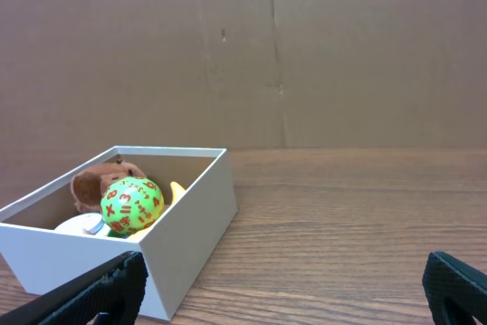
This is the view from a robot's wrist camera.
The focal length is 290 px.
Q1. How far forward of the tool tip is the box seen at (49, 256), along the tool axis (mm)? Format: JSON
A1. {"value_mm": 138}

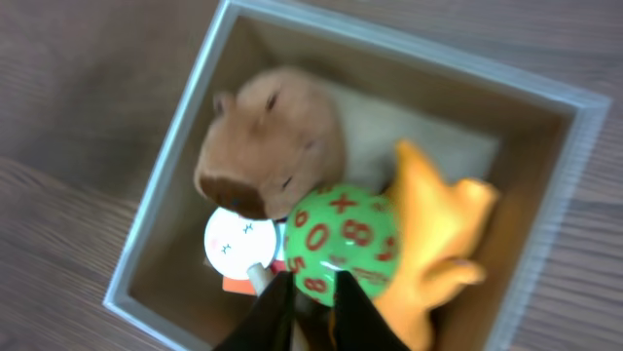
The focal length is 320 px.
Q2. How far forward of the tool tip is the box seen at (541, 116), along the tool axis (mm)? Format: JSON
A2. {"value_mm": 84}

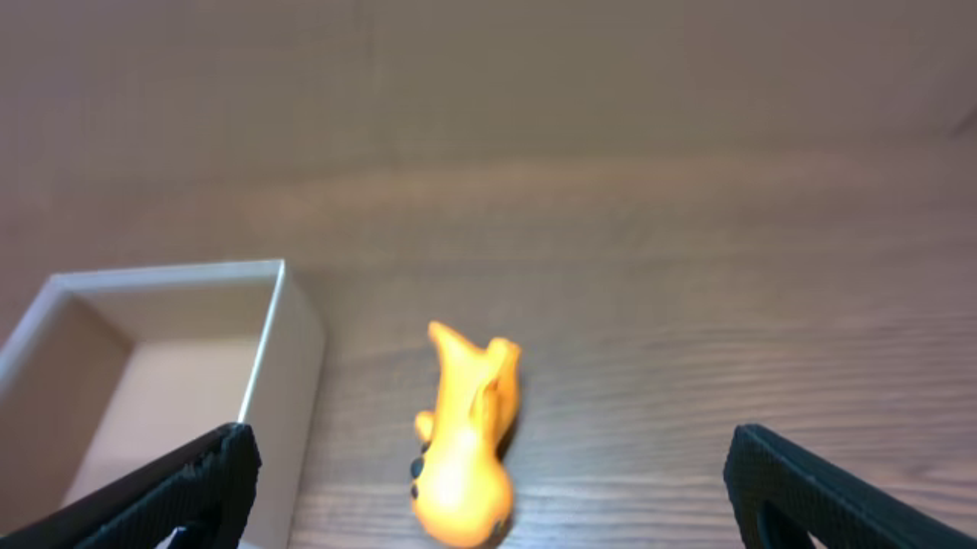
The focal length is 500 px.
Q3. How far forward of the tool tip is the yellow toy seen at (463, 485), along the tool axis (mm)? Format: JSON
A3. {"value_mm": 149}

